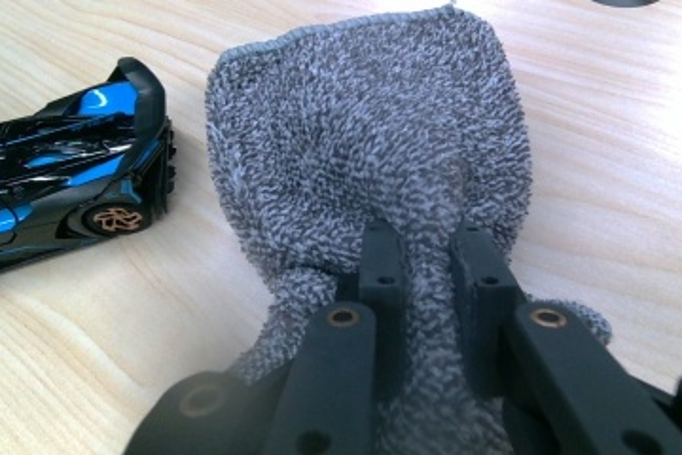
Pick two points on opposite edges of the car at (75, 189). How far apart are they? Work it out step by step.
Actual size ~ 6.4 cm
Edge pixels: (50, 102), (91, 243)
Size in the image = sqrt((91 - 50)**2 + (243 - 102)**2) = 147 px
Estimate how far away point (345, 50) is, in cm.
13.3
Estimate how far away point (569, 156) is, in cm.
16.8
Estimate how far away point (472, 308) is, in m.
0.077
